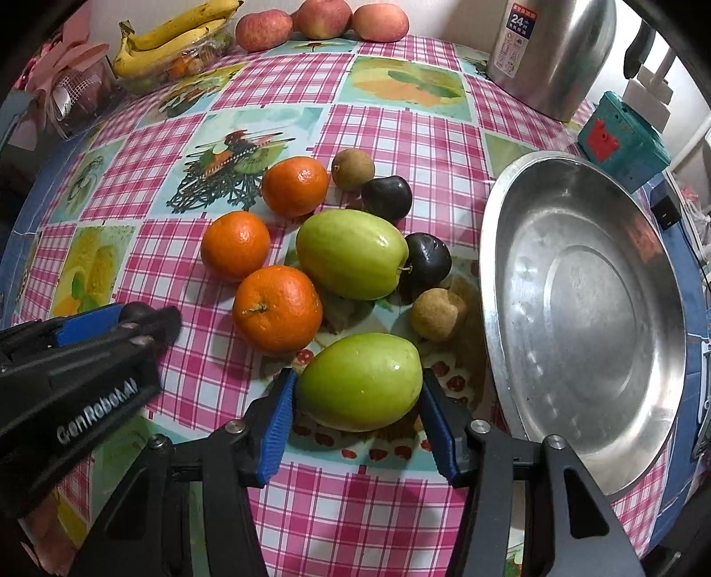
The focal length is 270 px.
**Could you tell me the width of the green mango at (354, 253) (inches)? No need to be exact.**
2 in.

